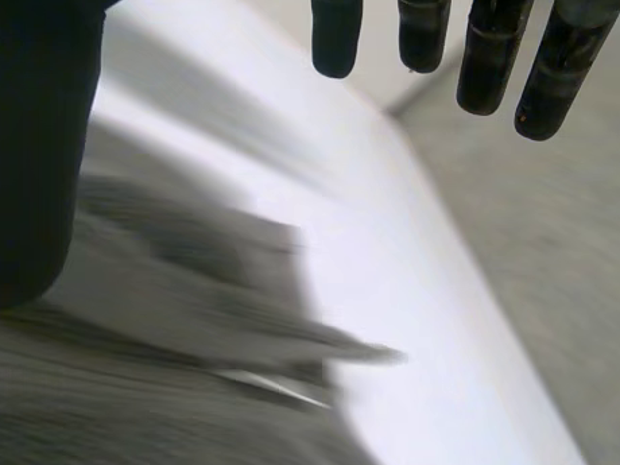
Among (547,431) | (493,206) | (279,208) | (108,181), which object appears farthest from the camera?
(493,206)

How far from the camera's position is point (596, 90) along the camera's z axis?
70.8cm

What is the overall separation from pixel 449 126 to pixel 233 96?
1.604 feet

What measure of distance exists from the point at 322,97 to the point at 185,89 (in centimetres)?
30.8

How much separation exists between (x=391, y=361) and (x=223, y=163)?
18.3 centimetres

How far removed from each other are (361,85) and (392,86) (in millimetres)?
59

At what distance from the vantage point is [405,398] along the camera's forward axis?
358mm

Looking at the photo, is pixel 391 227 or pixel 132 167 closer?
pixel 132 167

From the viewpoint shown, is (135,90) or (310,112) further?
(310,112)

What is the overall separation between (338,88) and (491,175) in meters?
0.255

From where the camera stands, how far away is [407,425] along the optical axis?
339 mm

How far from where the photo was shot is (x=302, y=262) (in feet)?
1.197

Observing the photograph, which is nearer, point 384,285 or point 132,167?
point 132,167

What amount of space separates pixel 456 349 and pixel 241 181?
0.256 m

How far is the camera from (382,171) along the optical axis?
670 mm

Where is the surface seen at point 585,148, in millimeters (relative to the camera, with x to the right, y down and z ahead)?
(362, -110, 694)

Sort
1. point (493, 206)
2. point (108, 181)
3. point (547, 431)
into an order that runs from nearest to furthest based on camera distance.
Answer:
point (108, 181)
point (547, 431)
point (493, 206)

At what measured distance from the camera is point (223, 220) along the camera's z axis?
1.062 ft

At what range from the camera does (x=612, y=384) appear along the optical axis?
0.589 meters

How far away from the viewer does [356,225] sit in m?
0.483

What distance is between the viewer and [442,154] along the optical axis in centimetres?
84.4

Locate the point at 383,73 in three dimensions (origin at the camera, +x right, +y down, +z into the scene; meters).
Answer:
(0.117, -0.253, 0.856)

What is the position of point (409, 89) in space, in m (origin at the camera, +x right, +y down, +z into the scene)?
(0.166, -0.239, 0.900)
